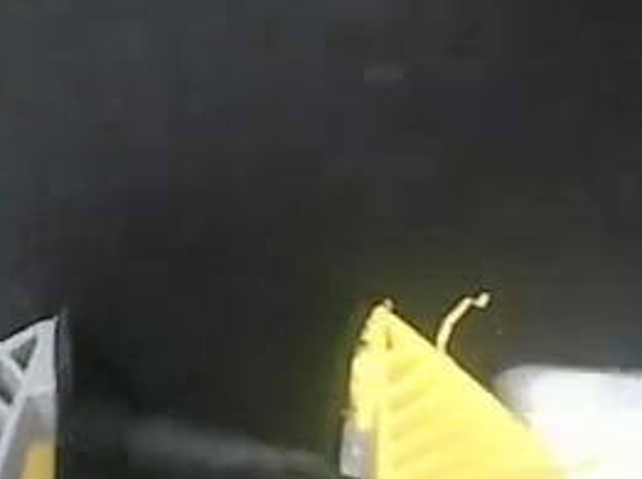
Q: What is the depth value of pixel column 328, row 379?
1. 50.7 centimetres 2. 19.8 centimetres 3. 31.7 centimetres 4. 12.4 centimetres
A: 4.
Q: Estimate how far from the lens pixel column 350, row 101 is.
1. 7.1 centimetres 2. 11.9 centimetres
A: 2.
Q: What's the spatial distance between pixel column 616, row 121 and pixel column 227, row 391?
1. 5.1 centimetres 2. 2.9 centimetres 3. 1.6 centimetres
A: 1.
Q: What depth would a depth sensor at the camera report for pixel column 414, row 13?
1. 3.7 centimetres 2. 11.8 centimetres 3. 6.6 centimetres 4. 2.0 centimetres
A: 2.
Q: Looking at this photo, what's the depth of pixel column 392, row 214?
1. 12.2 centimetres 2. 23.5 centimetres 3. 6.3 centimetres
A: 1.
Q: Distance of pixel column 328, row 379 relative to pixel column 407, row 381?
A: 1.1 centimetres
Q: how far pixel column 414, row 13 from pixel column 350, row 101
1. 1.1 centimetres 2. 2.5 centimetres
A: 1.
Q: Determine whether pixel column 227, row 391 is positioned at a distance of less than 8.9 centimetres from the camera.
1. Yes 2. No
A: 2.
